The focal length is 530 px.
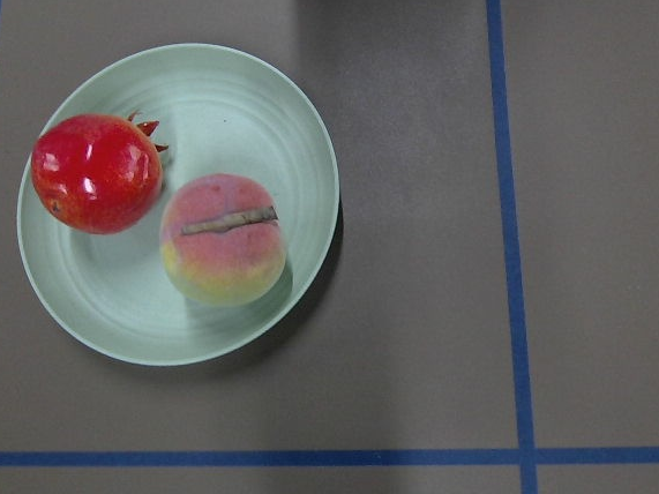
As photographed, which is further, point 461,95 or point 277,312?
point 461,95

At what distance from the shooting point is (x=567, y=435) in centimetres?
33.7

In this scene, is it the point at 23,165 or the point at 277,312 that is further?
the point at 23,165

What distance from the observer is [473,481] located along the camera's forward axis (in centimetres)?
34.0

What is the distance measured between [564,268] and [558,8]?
191mm

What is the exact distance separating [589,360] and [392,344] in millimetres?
126

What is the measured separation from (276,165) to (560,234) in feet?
0.66

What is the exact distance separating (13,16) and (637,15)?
49.0 centimetres

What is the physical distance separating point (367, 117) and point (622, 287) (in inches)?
8.22

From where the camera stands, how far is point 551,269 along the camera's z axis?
0.35m

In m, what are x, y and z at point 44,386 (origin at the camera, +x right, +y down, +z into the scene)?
(-0.206, 0.100, 0.387)

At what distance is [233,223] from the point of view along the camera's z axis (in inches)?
12.16

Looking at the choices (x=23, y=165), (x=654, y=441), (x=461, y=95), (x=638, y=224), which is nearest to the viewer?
(x=654, y=441)

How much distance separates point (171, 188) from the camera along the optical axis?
15.43 inches

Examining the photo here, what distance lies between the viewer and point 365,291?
0.37 metres

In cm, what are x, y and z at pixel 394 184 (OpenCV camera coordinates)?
(4.6, -4.5, 37.8)

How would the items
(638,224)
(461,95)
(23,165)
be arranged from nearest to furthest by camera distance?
(638,224) → (461,95) → (23,165)

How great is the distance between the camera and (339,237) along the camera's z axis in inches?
14.82

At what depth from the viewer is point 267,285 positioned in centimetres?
32.5

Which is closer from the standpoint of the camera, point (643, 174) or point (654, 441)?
point (654, 441)

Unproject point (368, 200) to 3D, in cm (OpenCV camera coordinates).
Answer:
(2.8, -3.3, 37.8)

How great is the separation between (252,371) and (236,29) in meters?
0.26

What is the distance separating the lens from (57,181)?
32.7 cm
